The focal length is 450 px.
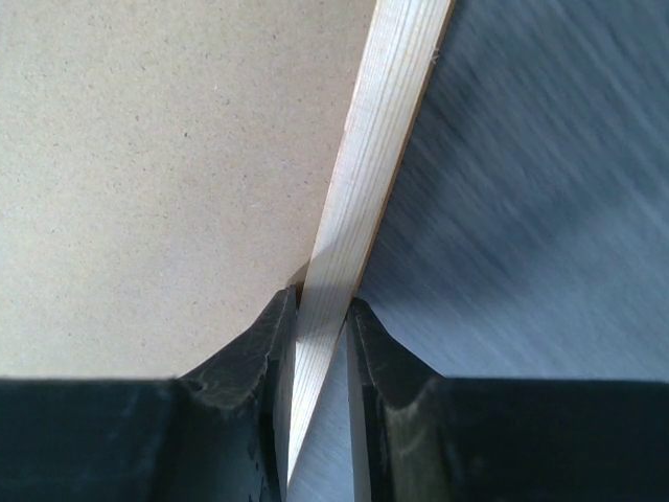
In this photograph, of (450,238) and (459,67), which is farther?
(450,238)

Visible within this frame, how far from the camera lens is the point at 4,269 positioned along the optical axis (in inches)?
6.50

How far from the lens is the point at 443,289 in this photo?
14.8 cm

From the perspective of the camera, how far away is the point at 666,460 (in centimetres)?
3.1

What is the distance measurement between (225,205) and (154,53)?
0.155 ft

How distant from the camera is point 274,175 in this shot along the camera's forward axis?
0.138 m

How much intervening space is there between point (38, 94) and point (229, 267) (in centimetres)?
7.7

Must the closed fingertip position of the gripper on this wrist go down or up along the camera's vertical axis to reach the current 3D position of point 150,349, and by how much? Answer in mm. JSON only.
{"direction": "down", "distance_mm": 21}

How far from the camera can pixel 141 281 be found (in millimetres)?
162

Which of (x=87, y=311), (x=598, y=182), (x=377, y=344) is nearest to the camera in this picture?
(x=377, y=344)

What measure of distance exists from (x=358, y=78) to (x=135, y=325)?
4.83 inches

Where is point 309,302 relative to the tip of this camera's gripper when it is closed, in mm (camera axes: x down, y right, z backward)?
(0, -4, -3)

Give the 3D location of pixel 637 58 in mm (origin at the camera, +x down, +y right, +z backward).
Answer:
(-44, 70, -103)

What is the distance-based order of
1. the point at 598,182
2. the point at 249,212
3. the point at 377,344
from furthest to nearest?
the point at 249,212 → the point at 598,182 → the point at 377,344

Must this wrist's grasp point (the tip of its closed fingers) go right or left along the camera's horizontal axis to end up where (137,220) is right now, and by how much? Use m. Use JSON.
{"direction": "left", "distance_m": 0.062}

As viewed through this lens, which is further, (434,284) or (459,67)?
(434,284)

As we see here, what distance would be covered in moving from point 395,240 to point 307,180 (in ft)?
0.110

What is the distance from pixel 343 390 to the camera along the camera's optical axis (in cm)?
16.9

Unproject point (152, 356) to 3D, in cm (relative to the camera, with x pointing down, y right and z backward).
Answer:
(4.2, -7.2, -17.8)

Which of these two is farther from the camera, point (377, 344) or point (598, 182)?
point (598, 182)

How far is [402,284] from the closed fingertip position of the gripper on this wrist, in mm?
28

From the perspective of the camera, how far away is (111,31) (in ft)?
0.399

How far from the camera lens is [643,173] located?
0.377 ft

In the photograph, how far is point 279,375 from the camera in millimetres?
88

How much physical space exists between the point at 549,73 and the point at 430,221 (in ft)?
0.164

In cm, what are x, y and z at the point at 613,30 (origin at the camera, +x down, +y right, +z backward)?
(-5.0, 6.3, -10.2)
